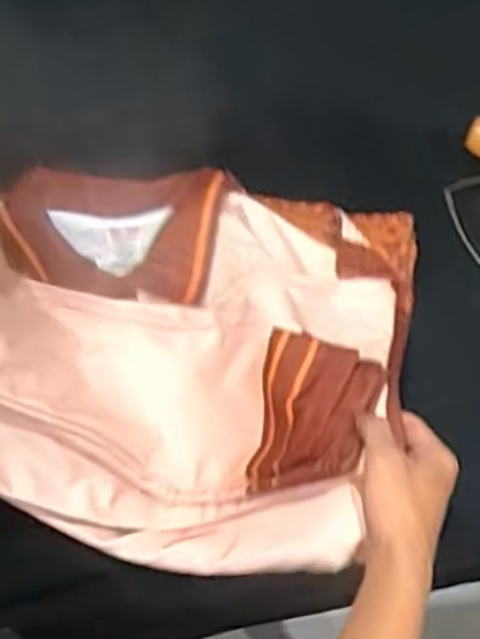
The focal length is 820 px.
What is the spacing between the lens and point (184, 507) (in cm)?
65.4

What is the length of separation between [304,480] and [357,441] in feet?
0.159

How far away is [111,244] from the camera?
751mm

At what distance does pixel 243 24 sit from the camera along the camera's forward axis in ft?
4.152

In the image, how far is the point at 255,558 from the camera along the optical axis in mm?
599

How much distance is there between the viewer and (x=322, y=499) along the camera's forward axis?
1.945 ft

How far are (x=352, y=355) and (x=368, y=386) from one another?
0.108ft

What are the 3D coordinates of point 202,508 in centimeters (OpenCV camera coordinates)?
(-2.9, 15.5, 64.9)

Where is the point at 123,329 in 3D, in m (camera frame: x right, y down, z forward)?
(-0.100, 0.013, 0.728)

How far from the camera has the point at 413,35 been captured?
1306 millimetres

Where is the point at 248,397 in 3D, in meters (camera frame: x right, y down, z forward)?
(0.009, 0.068, 0.687)

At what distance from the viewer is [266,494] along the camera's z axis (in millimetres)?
616

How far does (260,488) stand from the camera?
2.013 ft

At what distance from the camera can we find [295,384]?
0.617 meters
